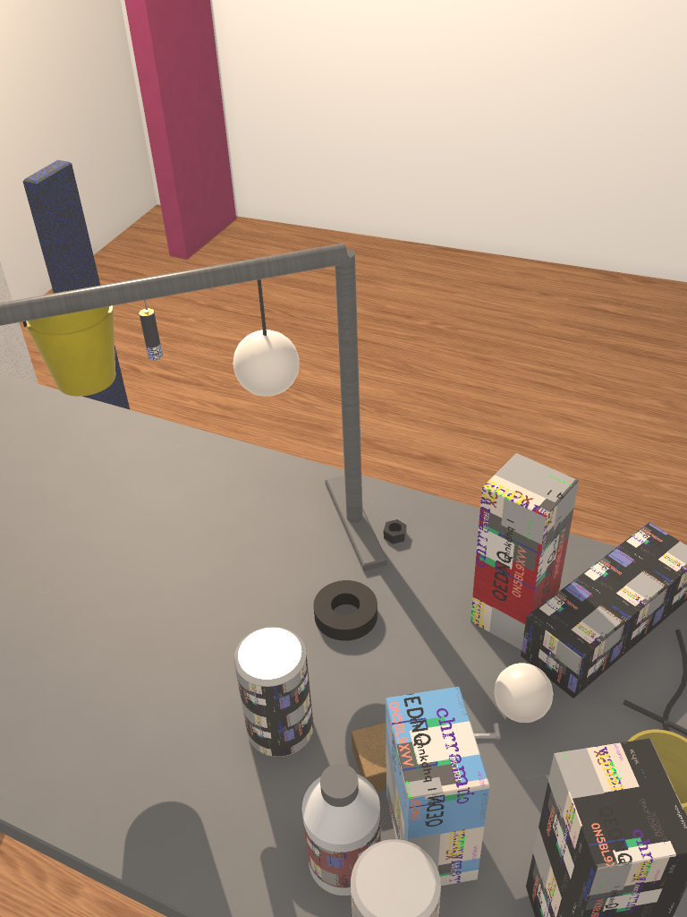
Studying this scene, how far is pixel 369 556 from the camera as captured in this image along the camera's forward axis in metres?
1.050

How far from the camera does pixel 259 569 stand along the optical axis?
105.7cm

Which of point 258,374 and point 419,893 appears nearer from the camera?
point 419,893

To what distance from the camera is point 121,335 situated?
10.272 ft

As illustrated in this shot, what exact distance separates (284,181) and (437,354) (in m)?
1.166

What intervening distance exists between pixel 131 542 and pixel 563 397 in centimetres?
193.6

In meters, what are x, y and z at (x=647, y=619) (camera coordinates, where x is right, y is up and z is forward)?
(0.318, -0.168, 0.936)

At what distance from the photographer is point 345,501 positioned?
112.5cm

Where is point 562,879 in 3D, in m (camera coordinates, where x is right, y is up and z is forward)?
(0.159, -0.306, 0.650)

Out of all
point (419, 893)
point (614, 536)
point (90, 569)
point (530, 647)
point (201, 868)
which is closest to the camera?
point (419, 893)

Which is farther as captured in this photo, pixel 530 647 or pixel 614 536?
pixel 614 536

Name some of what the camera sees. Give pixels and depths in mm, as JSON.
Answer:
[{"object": "box", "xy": [607, 609], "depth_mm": 909}]

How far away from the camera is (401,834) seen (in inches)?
29.50

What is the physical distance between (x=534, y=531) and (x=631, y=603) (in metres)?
0.156

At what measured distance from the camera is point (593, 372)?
285.9 centimetres

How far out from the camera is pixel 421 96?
126.50 inches

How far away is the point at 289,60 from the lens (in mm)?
3315

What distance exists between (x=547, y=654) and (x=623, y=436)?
6.003ft
